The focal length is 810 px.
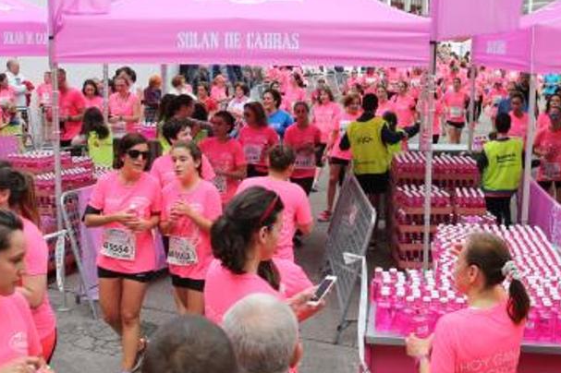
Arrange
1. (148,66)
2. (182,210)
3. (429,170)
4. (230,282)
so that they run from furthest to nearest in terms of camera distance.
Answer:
(148,66) → (429,170) → (182,210) → (230,282)

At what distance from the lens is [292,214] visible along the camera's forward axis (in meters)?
5.85

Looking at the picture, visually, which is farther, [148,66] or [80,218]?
[148,66]

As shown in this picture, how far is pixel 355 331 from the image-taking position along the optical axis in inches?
305

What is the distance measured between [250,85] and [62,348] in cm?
2429

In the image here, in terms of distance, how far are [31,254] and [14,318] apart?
0.90 m

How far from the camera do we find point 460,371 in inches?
127

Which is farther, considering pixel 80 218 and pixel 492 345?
pixel 80 218

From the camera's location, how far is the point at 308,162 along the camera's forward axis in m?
10.7

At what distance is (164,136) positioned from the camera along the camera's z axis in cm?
754

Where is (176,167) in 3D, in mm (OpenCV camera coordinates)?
(-744, -136, 5970)

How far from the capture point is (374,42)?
6.99 meters

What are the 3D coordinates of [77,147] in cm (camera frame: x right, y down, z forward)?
(-301, -58, 1236)

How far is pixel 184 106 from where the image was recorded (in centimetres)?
1005

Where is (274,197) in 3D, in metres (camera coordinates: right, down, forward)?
(-0.02, 0.05, 3.83)

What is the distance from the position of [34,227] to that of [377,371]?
1.98 metres

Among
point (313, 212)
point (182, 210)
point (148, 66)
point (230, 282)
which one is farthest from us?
point (148, 66)

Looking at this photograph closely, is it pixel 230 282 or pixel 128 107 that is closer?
pixel 230 282

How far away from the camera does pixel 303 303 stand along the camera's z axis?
4.00 meters

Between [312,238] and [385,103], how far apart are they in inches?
416

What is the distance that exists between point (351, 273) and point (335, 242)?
3.00ft

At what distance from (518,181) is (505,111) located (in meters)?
1.67

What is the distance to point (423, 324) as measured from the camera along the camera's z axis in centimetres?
427
